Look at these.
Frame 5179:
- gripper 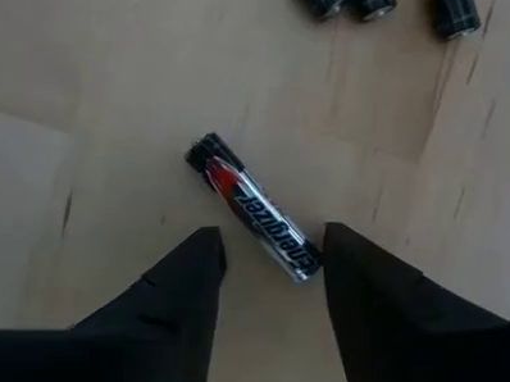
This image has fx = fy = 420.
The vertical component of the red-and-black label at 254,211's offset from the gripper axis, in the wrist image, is 1.4 cm up.
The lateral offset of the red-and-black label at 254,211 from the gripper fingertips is 0.3 cm left.
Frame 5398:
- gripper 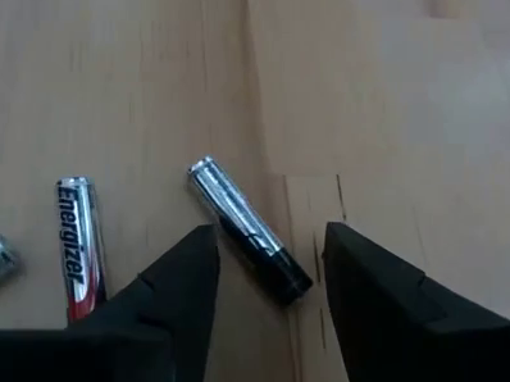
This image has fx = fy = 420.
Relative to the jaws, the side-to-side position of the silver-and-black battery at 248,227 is 0.4 cm left.
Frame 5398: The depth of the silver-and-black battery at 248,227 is 10.3 cm.
